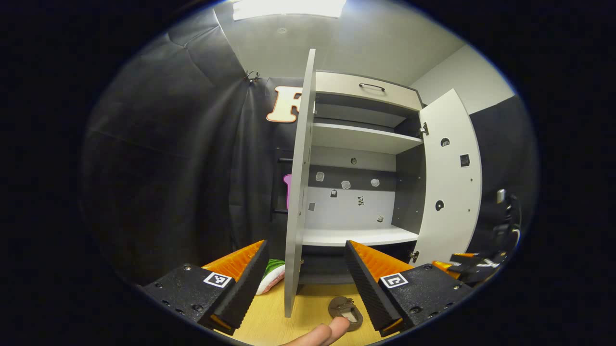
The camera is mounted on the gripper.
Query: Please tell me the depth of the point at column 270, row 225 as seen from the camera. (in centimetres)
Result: Approx. 81.8 centimetres.
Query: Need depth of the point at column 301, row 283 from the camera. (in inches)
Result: Approx. 18.2 inches.
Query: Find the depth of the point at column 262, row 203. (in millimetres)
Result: Approx. 822 millimetres.
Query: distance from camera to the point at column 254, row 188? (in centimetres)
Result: Approx. 82.3 centimetres.
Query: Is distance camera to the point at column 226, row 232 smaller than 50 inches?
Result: Yep.
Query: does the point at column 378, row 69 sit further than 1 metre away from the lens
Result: Yep.
